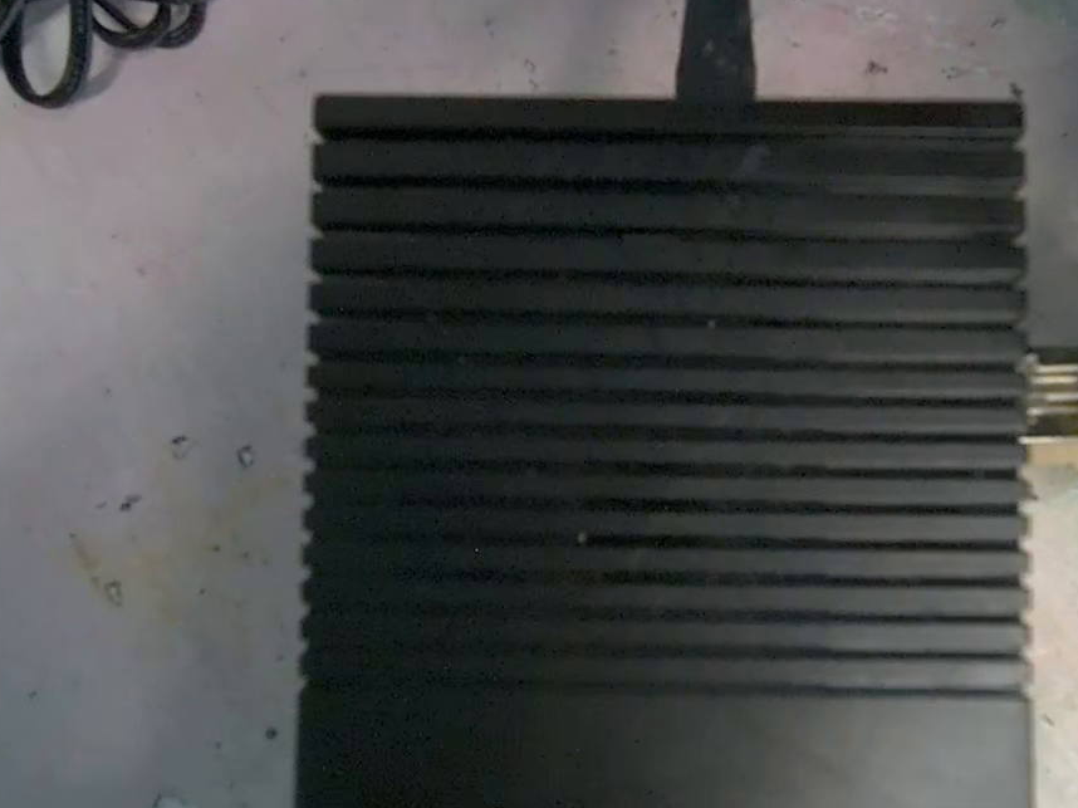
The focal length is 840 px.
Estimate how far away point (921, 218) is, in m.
0.08
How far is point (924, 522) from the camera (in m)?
0.07
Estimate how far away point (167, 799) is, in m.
0.13
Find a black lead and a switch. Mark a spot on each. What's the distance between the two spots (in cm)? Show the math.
Black lead: at (713, 3), depth ≈ 8.9 cm
Switch: at (662, 407), depth ≈ 7.6 cm
Offset in the image plane ≈ 4.1 cm
Depth offset = 8.9 - 7.6 = 1.3 cm
Total distance = √(offset in the image plane² + depth offset²) = √(4.1² + 1.3²) = 4.3 cm
